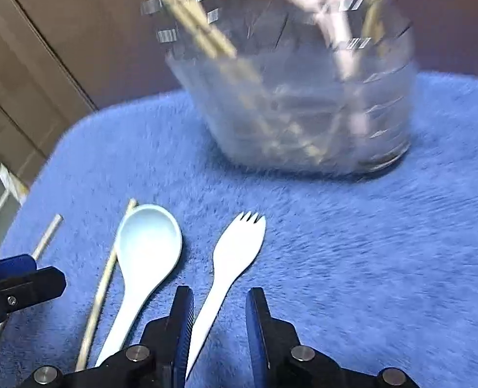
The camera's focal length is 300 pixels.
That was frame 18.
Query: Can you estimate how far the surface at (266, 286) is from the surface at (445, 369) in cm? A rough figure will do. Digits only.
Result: 11
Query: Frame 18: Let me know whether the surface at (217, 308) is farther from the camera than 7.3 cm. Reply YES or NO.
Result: YES.
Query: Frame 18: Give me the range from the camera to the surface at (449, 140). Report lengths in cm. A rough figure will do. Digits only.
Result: 17
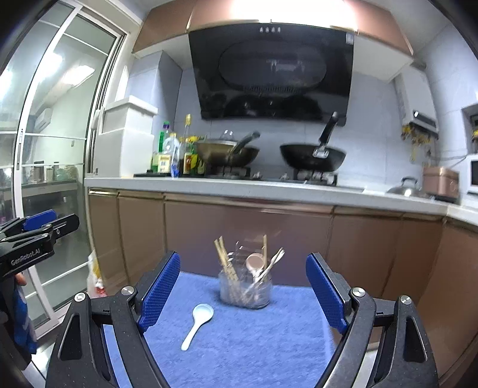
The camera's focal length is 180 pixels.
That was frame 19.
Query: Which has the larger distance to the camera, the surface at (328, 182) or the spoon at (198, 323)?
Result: surface at (328, 182)
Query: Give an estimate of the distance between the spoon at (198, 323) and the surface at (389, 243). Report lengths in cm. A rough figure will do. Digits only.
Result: 64
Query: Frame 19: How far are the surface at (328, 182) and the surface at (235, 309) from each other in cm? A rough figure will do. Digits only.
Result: 65
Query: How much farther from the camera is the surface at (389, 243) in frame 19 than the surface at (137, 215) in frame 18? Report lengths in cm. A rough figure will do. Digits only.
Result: 29
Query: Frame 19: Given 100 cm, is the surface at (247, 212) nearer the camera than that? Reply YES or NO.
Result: YES.
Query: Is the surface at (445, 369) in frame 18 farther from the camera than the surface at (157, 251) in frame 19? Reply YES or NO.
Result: NO.
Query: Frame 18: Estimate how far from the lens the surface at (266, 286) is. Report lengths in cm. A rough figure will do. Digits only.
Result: 16
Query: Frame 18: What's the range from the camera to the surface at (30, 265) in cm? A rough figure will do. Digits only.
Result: 17
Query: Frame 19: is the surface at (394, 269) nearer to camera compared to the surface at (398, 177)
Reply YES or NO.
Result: YES.
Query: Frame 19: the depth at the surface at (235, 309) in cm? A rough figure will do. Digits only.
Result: 44
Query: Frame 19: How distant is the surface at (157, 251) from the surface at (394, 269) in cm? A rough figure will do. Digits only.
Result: 90
